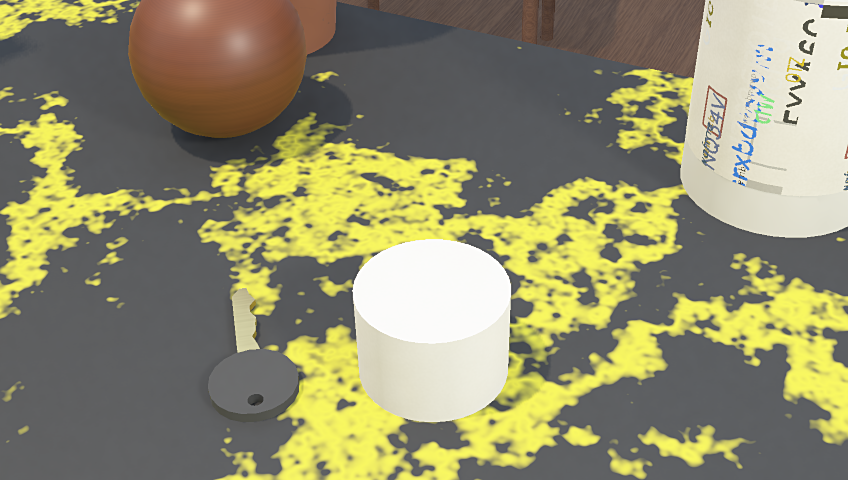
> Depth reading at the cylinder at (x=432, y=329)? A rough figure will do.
approx. 26 centimeters
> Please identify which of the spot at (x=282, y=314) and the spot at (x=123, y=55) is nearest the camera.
the spot at (x=282, y=314)
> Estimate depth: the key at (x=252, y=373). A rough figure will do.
approx. 28 centimeters
